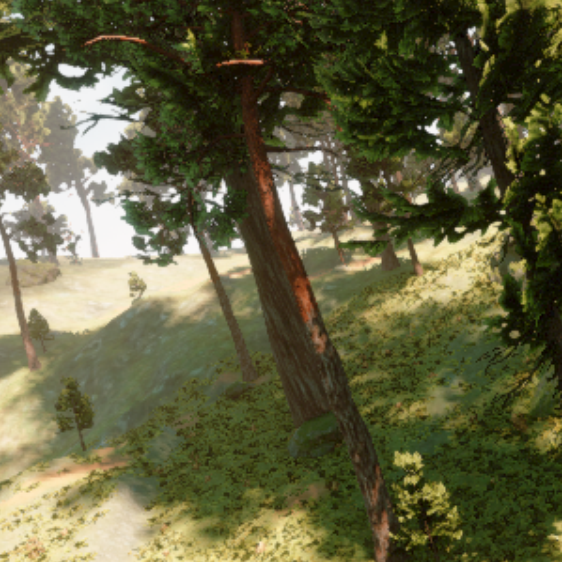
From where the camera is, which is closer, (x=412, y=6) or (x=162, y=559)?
(x=412, y=6)

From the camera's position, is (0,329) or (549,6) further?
(0,329)

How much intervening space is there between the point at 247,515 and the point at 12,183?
1378 inches

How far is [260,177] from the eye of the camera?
18102 mm

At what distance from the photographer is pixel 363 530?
18685 mm

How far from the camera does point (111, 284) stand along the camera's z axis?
7806 cm

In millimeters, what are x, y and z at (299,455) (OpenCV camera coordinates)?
(978, 7114, 25003)

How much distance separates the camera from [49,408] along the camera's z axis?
45743mm

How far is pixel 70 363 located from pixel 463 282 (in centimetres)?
3143

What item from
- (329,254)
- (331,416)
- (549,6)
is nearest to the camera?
(549,6)

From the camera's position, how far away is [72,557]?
72.9 ft

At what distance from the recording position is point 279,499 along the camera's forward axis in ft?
72.4

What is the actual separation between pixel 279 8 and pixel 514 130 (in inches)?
273

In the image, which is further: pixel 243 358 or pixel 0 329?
pixel 0 329

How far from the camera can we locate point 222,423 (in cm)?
3040

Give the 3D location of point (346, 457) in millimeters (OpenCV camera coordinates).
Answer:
(2711, 6802, 23314)

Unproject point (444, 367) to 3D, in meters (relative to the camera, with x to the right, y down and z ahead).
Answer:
(7.42, 3.84, 26.07)

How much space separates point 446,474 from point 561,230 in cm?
1172

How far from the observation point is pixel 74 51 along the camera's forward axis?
19.9 m

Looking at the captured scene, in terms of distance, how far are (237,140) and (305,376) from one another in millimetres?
10030

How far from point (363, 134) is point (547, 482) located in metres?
11.4

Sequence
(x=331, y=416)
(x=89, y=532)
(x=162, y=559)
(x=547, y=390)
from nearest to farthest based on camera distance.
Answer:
(x=547, y=390) < (x=162, y=559) < (x=89, y=532) < (x=331, y=416)

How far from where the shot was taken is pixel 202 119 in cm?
2067
